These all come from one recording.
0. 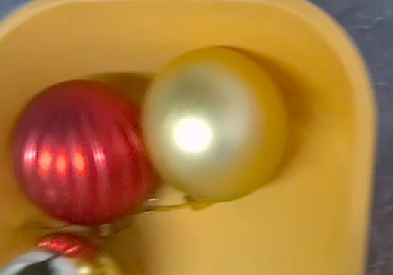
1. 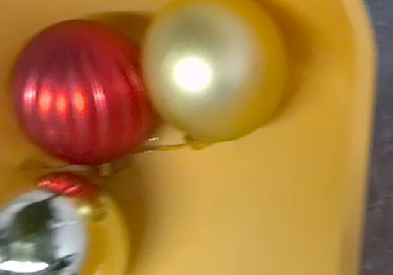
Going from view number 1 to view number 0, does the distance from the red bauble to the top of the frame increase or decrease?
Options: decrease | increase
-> increase
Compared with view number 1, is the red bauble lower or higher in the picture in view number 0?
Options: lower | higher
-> lower
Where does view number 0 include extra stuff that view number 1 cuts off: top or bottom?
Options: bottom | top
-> top
